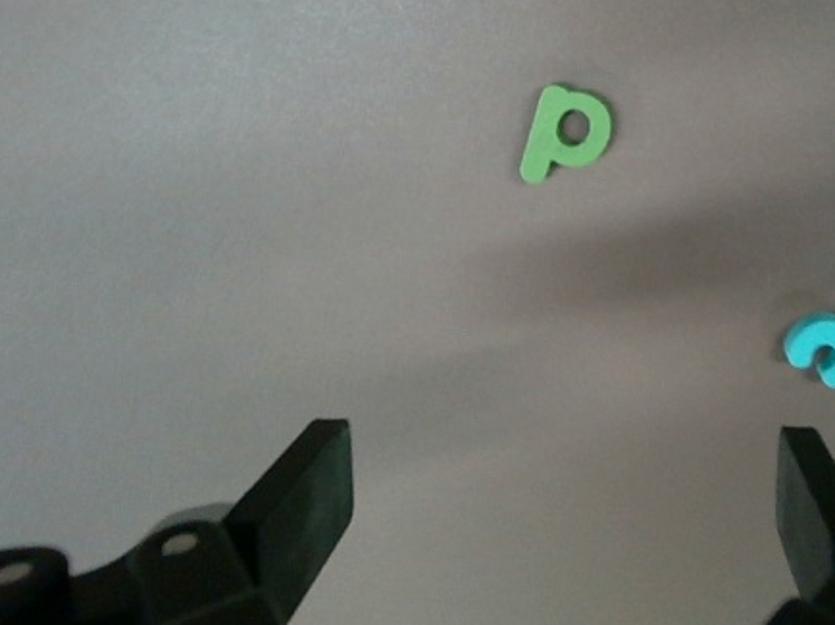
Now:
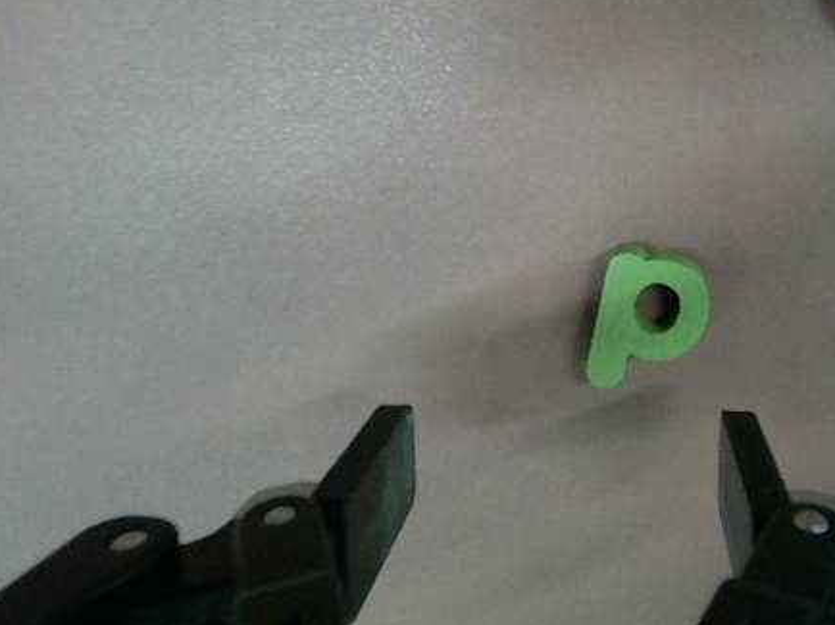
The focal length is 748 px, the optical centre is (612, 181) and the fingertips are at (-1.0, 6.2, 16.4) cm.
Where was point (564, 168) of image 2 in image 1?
[516, 23]
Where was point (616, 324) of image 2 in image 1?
[543, 137]
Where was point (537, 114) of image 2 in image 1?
out of view
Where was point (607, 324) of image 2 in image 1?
[537, 136]
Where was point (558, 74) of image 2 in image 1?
out of view
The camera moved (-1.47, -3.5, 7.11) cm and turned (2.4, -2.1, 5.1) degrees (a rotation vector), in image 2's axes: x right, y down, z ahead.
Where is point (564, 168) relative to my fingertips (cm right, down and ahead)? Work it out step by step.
In image 1: (516, 23)
Lens distortion: small
Without the rotation = (516, 23) rotated by (-2.4, 2.1, -5.1) degrees = (532, 64)
Shift in y = 64 - 168 = -104 px
Pixels from centre = 64 - 181 = -117 px
Depth = (focal length × move down - pixels from centre × move ahead) / shift = (748 × (-3.5) - (-117) × 7.11) / (-104) = (-2618 - (-831.87)) / (-104) = -1786.13 / (-104) = 17.2 cm
Right of the camera = (x - centre x) × depth / focal length = (564 - 612) × 17.2 / 748 = -1.1 cm
Down from the camera = (y - centre y) × depth / focal length = (168 - 181) × 17.2 / 748 = -0.3 cm
From the fingertips = (right, down, depth) - fingertips = (-1.1, -0.3, 17.2) - (-1.0, 6.2, 16.4) = (-0.1, -6.5, 0.8) cm
Would the fingertips close on that exact spot? no
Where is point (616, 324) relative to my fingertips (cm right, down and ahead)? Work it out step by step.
In image 1: (543, 137)
Lens distortion: small
Without the rotation = (543, 137) rotated by (-2.4, 2.1, -5.1) degrees = (568, 173)
Shift in y = 173 - 324 = -151 px
Pixels from centre = 173 - 181 = -8 px
Depth = (focal length × move down - pixels from centre × move ahead) / shift = (748 × (-3.5) - (-8) × 7.11) / (-151) = (-2618 - (-56.88)) / (-151) = -2561.12 / (-151) = 17.0 cm
Right of the camera = (x - centre x) × depth / focal length = (616 - 612) × 17.0 / 748 = 0.1 cm
Down from the camera = (y - centre y) × depth / focal length = (324 - 181) × 17.0 / 748 = 3.2 cm
From the fingertips = (right, down, depth) - fingertips = (0.1, 3.2, 17.0) - (-1.0, 6.2, 16.4) = (1.1, -3.0, 0.6) cm
Would the fingertips close on that exact spot? no
